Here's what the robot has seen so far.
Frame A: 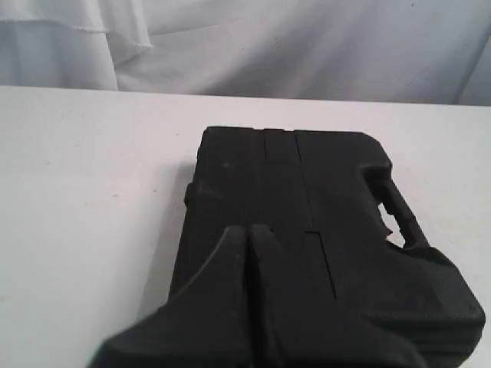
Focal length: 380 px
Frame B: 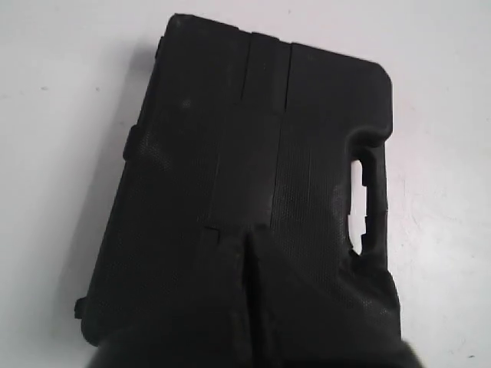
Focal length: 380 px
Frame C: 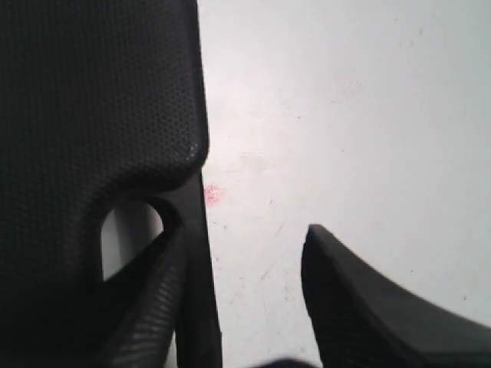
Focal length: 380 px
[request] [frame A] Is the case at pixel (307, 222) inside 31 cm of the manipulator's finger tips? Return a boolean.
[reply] true
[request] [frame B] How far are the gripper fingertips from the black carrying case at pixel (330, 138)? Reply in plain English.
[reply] Straight-line range from the fingertips to the black carrying case at pixel (330, 138): 21.2 cm.
